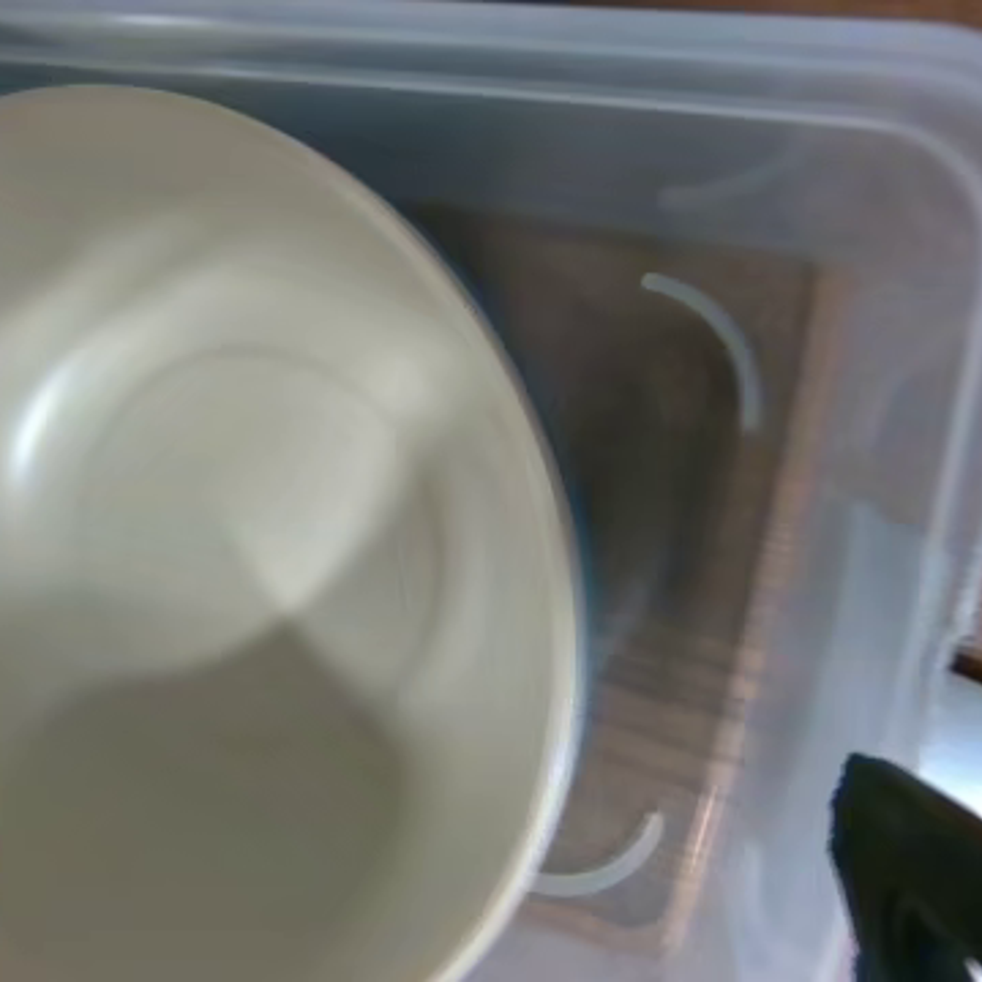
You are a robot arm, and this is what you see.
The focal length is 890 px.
Prompt: lateral delta fingertips to the container at 773,653
Roughly is fine.
Response: About 8 cm right, I think.

